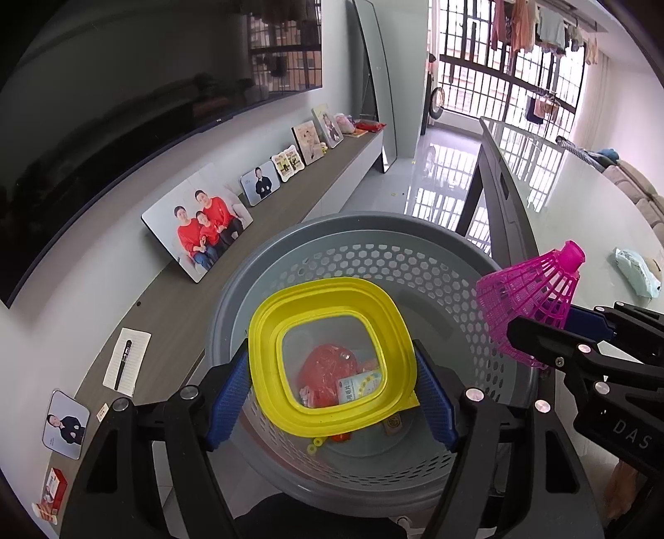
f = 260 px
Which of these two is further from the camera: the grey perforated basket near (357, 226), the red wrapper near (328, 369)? The grey perforated basket is deeper.
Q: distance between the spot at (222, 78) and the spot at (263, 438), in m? Somewhere around 0.820 m.
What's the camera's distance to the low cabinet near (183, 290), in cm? Roughly 60.7 cm from the viewpoint.
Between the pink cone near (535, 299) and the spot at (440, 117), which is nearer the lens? Going with the pink cone near (535, 299).
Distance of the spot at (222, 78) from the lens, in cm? Depth: 51.3 cm.
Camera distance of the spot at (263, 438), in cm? 13.6 cm or so.
